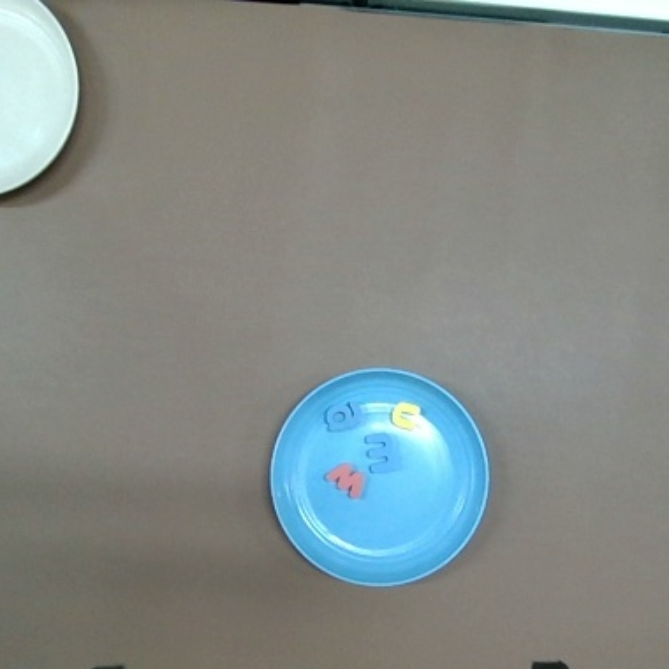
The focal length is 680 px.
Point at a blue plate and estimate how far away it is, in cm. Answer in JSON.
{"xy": [379, 458], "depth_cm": 63.3}
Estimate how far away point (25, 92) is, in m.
0.629
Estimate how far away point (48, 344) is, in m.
0.637
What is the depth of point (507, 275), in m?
0.631
